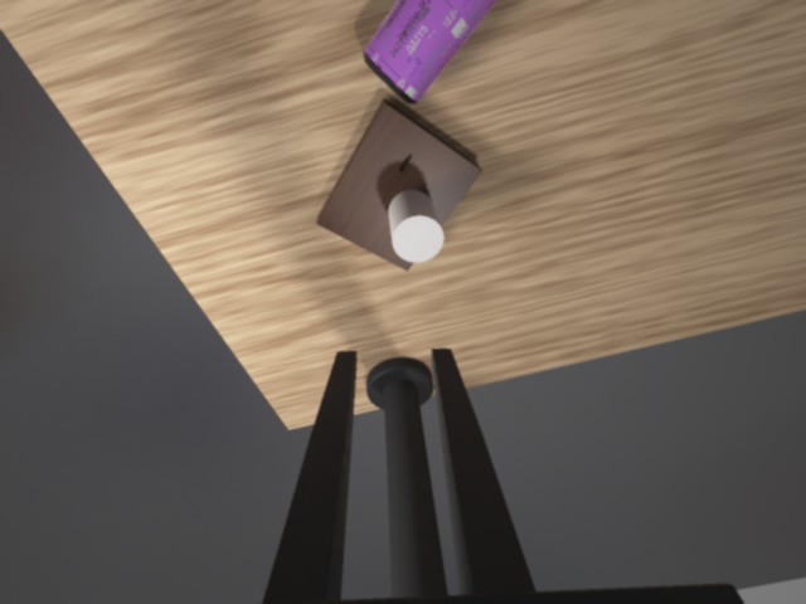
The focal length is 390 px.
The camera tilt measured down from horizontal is 53 deg.
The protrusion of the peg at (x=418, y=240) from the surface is 58 millimetres.
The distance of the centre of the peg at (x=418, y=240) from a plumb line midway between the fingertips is 71 millimetres.
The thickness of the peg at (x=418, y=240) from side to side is 43 millimetres.
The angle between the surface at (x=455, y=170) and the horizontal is 0 deg.
